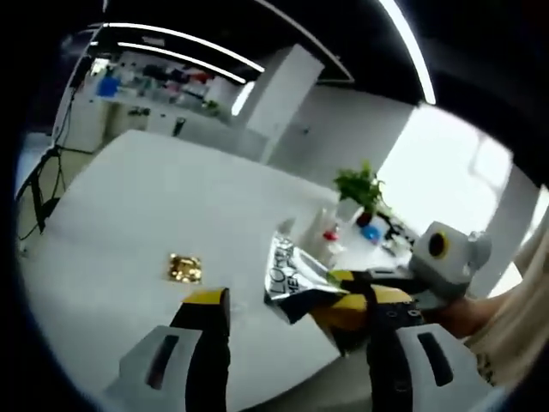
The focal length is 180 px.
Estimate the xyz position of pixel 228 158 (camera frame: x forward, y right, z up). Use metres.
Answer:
(1.010, -0.380, 0.316)

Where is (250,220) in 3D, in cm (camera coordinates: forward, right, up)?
(54.0, -12.7, -2.7)

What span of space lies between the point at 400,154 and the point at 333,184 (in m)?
1.14

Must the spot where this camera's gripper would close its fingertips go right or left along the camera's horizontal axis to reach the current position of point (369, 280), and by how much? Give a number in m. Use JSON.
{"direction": "right", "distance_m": 0.079}

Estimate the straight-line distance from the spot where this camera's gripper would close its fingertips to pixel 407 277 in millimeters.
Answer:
132

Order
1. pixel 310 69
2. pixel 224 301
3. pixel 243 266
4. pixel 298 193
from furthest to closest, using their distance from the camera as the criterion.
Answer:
pixel 310 69
pixel 298 193
pixel 243 266
pixel 224 301

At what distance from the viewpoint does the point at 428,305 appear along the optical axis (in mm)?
112

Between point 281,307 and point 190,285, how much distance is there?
23.5cm

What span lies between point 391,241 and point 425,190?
137.4 centimetres

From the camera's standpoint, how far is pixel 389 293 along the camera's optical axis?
91 millimetres

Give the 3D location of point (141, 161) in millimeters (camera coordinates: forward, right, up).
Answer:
(461, -530, 174)

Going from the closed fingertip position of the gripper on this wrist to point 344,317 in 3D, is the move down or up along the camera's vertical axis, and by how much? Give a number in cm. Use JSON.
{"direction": "down", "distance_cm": 2.9}

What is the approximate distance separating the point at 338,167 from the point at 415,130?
137.1 centimetres

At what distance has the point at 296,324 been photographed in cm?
29.4

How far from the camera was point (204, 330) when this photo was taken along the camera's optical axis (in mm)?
62

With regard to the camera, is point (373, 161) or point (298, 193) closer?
point (298, 193)

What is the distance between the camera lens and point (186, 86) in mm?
3320

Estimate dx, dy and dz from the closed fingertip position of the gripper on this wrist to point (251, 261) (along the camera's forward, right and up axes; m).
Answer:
(0.265, -0.087, -0.061)

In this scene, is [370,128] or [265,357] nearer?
[265,357]

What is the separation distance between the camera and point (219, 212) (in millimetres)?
487

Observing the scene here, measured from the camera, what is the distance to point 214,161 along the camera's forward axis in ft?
2.75

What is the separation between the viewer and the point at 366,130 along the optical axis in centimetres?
244.7

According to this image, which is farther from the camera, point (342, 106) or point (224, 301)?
point (342, 106)

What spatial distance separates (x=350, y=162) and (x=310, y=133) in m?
1.01

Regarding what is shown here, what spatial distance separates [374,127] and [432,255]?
2819 millimetres

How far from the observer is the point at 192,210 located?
0.42 metres

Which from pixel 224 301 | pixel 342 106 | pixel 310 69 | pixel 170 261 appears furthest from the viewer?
pixel 342 106
